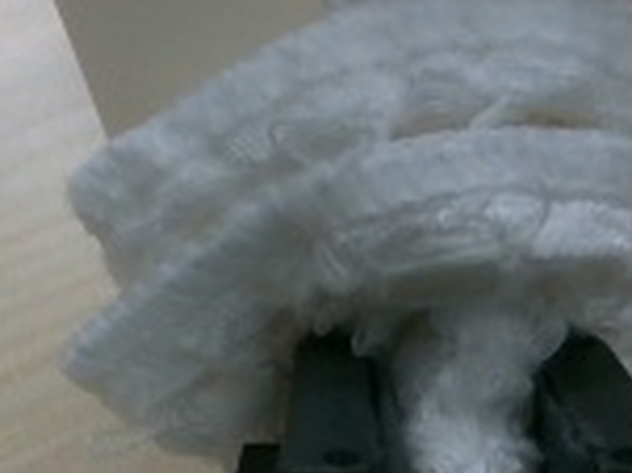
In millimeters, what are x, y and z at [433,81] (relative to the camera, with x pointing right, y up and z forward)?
(12, 15, 90)

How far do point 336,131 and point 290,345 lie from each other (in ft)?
0.078

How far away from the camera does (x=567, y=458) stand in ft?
0.261

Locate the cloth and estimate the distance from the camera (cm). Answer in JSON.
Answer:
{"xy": [491, 207], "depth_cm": 8.5}

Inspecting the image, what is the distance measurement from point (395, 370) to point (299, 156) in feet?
0.077

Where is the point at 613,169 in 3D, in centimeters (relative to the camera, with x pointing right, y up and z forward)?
(2.9, 0.6, 8.8)

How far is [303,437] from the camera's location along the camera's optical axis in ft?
0.258

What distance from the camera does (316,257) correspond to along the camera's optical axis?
0.089m

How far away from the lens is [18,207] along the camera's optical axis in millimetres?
212

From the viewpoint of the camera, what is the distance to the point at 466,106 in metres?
0.089

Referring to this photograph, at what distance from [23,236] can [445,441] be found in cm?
14.3

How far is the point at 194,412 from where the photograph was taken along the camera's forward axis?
106 mm

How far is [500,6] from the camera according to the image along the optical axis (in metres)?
0.094

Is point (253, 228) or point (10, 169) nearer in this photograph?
point (253, 228)

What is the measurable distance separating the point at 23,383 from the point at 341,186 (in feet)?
0.366

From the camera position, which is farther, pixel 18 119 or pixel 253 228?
pixel 18 119

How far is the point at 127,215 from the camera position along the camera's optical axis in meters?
0.098
